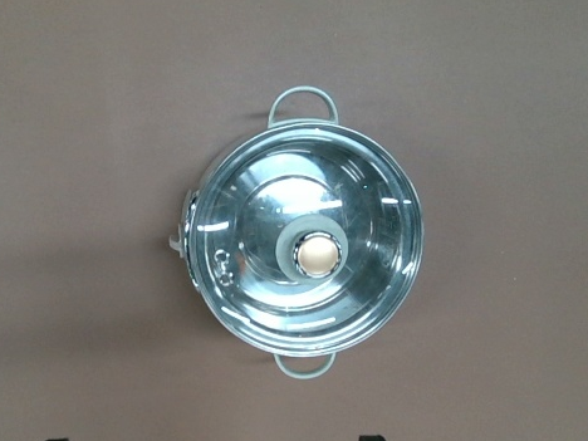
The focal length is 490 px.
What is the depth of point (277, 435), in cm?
68.3
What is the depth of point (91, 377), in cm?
64.8
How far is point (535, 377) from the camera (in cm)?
69.1
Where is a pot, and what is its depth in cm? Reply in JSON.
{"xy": [299, 241], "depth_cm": 44.7}
